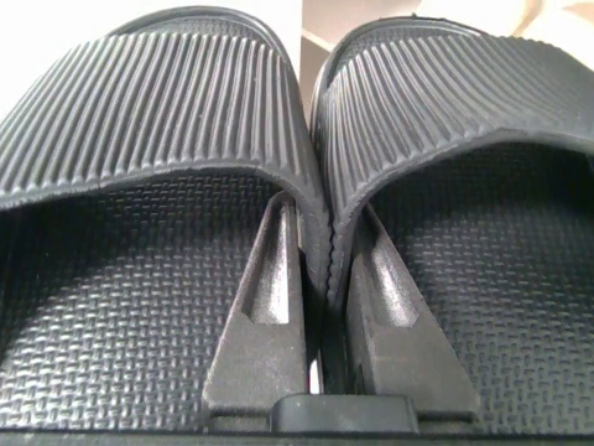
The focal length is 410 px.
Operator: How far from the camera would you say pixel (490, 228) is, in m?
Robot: 0.159
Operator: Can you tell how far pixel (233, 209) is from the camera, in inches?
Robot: 6.1
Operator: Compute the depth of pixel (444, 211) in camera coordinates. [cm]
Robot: 16.1
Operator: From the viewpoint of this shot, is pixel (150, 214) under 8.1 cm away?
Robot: no
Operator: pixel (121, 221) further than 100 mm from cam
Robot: yes
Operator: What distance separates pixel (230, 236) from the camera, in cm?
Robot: 14.9
